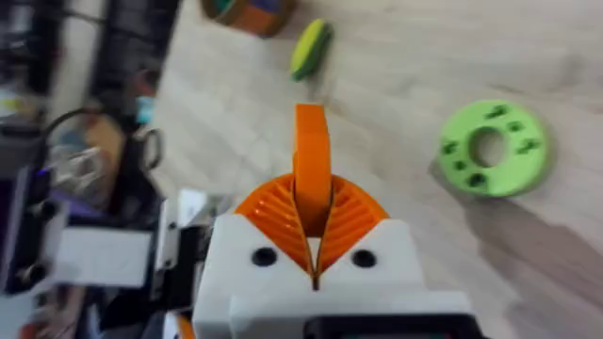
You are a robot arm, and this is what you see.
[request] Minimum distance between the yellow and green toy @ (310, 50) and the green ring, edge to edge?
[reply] roughly 22 cm
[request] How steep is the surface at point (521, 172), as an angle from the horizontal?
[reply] roughly 0°
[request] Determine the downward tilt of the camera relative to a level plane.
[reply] roughly 45°
